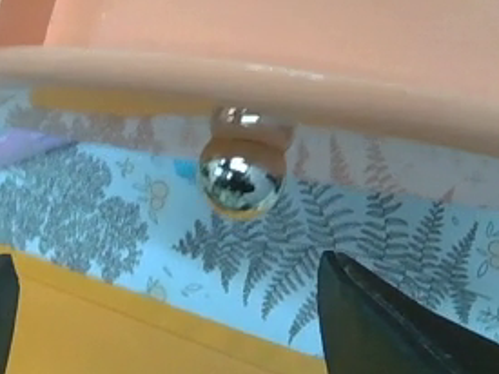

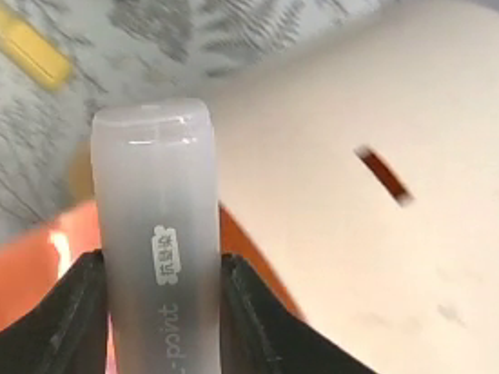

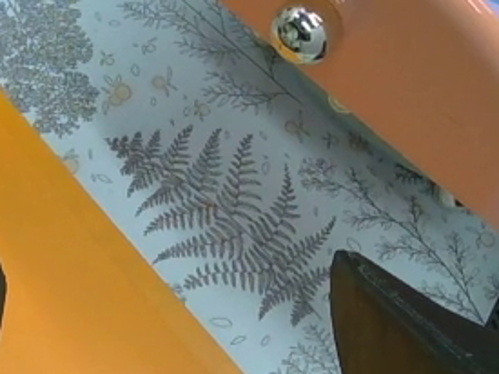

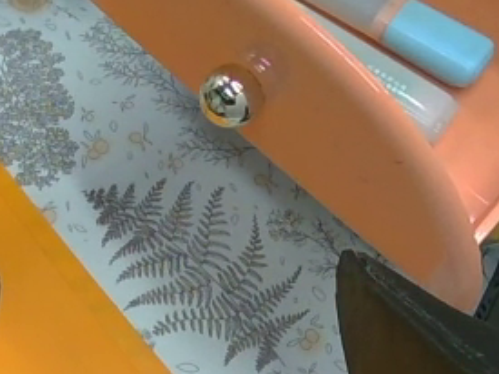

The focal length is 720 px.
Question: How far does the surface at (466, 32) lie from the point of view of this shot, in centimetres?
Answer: 29.1

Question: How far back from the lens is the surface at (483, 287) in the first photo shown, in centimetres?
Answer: 35.6

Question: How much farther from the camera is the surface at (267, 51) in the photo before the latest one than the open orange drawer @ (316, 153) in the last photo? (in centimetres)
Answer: 21.7

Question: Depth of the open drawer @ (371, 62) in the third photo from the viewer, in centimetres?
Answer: 23.5

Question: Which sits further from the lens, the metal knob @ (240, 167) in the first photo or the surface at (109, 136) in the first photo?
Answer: surface at (109, 136) in the first photo

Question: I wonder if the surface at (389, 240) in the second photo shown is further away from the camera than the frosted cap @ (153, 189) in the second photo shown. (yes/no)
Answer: yes

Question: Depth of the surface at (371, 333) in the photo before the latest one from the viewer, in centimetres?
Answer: 12.4

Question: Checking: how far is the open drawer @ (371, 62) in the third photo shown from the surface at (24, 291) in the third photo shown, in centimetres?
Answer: 23.9

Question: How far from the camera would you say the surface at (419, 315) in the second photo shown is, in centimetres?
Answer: 23.9

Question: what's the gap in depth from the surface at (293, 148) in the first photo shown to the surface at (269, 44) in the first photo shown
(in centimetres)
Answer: 4.3

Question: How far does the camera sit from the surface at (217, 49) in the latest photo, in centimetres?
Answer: 26.0

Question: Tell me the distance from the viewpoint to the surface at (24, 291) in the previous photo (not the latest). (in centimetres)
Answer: 38.1

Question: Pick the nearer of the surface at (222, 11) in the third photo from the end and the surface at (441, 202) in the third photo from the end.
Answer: surface at (441, 202) in the third photo from the end

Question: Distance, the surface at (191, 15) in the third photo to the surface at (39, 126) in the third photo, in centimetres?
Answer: 12.8

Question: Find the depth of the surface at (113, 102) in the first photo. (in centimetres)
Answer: 17.3

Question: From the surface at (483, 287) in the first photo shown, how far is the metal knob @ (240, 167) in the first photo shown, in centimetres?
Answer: 21.8

